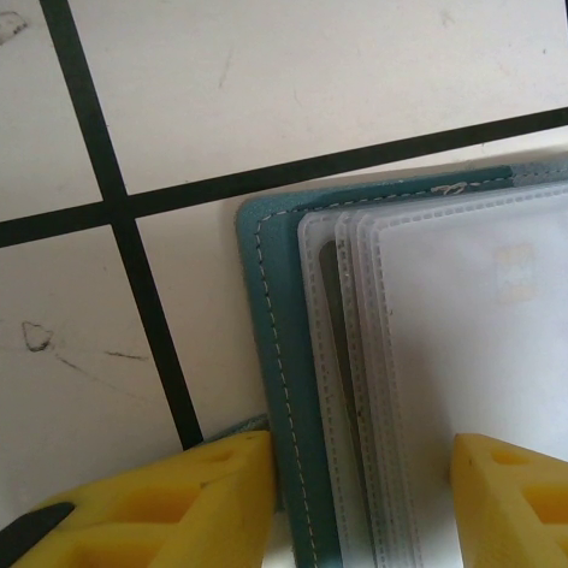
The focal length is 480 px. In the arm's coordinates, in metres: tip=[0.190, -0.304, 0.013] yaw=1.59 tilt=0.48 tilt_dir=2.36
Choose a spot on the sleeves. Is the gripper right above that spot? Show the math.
Sleeves: at (364, 388)
Spot straight below the gripper: (362, 455)
Gap right in the picture ≈ -0.002 m
Gap up in the picture ≈ 0.015 m
Picture right, in the arm's axes = (cos(yaw), sin(yaw)) = (cos(1.59), sin(1.59)) = (-0.019, 1.000)
Picture up, in the arm's axes = (-sin(yaw), cos(yaw)) = (-1.000, -0.019)
Move = gap right × picture right + gap up × picture up = -0.002 × (-0.019, 1.000) + 0.015 × (-1.000, -0.019) = (-0.015, -0.002) m
New position = tip + move = (0.190, -0.304) + (-0.015, -0.002) = (0.175, -0.306) m
Distance to move = √((-0.015)² + (-0.002)²) = 0.015 m
Lined up (within 0.02 m)? 0.015 < 0.02, so yes
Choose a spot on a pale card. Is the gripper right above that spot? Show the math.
Pale card: at (502, 339)
Spot straight below the gripper: (362, 455)
Gap right in the picture ≈ 0.025 m
Gap up in the picture ≈ 0.023 m
Picture right, in the arm's axes = (cos(yaw), sin(yaw)) = (cos(1.59), sin(1.59)) = (-0.019, 1.000)
Picture up, in the arm's axes = (-sin(yaw), cos(yaw)) = (-1.000, -0.019)
Move = gap right × picture right + gap up × picture up = 0.025 × (-0.019, 1.000) + 0.023 × (-1.000, -0.019) = (-0.023, 0.025) m
New position = tip + move = (0.190, -0.304) + (-0.023, 0.025) = (0.167, -0.279) m
Distance to move = √((-0.023)² + 0.025²) = 0.034 m
Lined up (within 0.02 m)? 0.034 ≥ 0.02, so no
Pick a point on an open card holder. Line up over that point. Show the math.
Open card holder: at (273, 351)
Spot straight below the gripper: (362, 455)
Gap right in the picture ≈ -0.017 m
Gap up in the picture ≈ 0.022 m
Picture right, in the arm's axes = (cos(yaw), sin(yaw)) = (cos(1.59), sin(1.59)) = (-0.019, 1.000)
Picture up, in the arm's axes = (-sin(yaw), cos(yaw)) = (-1.000, -0.019)
Move = gap right × picture right + gap up × picture up = -0.017 × (-0.019, 1.000) + 0.022 × (-1.000, -0.019) = (-0.022, -0.017) m
New position = tip + move = (0.190, -0.304) + (-0.022, -0.017) = (0.168, -0.321) m
Distance to move = √((-0.022)² + (-0.017)²) = 0.028 m
Lined up before moving (within 0.02 m)? 0.028 ≥ 0.02, so no
